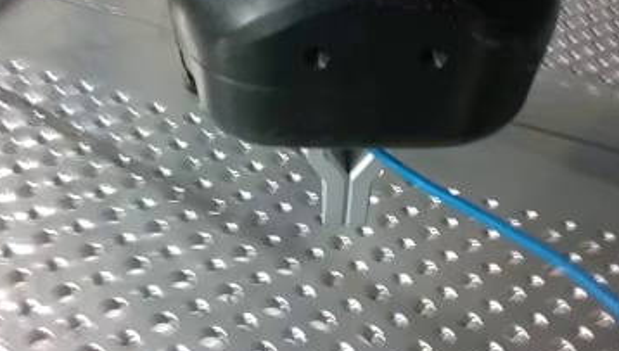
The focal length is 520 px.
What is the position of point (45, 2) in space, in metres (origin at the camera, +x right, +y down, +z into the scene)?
(-0.163, -0.107, 0.326)

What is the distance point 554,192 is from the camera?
286mm

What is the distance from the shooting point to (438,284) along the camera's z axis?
0.780 feet

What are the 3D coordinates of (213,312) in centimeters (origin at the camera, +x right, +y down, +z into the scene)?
(-3.9, 5.6, 21.3)

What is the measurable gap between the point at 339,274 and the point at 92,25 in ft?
0.71

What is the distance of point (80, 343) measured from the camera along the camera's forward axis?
0.20 meters

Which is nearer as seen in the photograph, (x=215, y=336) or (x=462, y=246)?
(x=215, y=336)

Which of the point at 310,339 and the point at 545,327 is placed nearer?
the point at 310,339

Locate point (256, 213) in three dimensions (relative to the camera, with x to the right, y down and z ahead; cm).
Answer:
(-2.5, 1.8, 24.8)

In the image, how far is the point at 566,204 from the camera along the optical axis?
0.28 m

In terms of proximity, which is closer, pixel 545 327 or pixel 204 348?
pixel 204 348

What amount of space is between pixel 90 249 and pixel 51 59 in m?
0.13

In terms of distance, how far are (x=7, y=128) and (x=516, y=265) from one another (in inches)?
10.05

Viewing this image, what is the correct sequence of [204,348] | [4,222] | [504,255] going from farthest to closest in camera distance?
[504,255]
[4,222]
[204,348]

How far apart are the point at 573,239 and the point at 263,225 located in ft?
0.51

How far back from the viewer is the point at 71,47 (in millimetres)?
303

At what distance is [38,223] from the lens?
227 mm

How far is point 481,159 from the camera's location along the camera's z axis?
0.29 metres

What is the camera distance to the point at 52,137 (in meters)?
0.26

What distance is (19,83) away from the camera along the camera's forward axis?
0.28m

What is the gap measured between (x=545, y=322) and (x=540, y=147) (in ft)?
0.38

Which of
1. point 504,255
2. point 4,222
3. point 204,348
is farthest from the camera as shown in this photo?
point 504,255

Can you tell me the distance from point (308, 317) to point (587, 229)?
15.6 centimetres
